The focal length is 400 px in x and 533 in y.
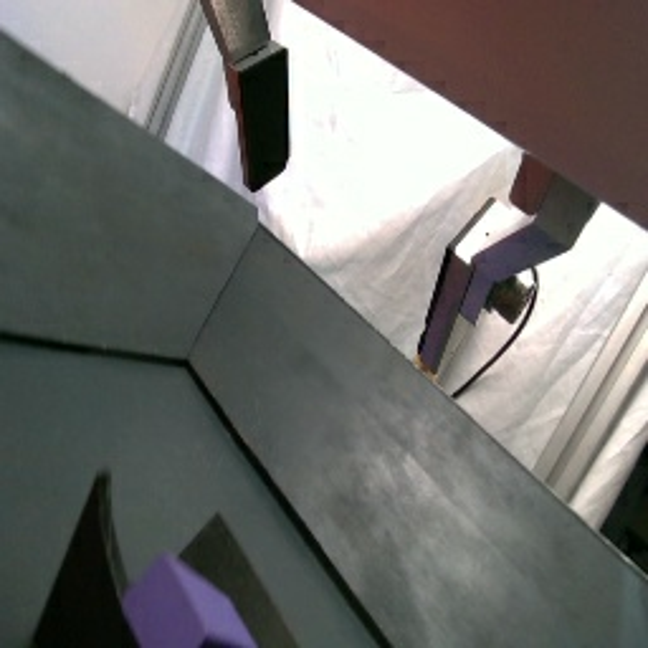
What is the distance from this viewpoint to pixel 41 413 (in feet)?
0.973

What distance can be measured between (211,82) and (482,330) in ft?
2.339

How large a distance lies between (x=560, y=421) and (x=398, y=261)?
26.1 centimetres

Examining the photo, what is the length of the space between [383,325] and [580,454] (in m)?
0.277

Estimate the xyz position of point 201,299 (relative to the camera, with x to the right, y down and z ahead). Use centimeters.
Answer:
(-14.9, -2.6, 51.3)

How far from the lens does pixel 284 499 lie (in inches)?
15.47

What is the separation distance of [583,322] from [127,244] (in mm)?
540

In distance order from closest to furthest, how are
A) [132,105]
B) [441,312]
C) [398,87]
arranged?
[441,312]
[398,87]
[132,105]

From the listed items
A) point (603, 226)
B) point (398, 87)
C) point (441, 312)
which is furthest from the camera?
point (398, 87)

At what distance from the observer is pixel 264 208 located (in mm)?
714

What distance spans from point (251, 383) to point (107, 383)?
0.153 m

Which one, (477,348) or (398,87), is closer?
(477,348)

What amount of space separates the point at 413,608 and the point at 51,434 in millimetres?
309

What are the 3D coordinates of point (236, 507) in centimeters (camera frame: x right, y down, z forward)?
(-7.1, 12.1, 35.4)

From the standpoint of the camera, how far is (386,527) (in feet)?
1.234

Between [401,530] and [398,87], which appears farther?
[398,87]

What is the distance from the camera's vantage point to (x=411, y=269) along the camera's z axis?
0.585 m

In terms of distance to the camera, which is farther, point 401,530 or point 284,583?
point 401,530

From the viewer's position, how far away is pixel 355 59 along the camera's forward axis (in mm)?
689

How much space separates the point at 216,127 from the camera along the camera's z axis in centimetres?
85.7

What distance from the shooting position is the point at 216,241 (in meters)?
0.549

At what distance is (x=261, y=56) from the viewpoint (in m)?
0.118

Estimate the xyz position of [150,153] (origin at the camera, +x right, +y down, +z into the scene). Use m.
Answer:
(-0.198, -0.156, 0.471)
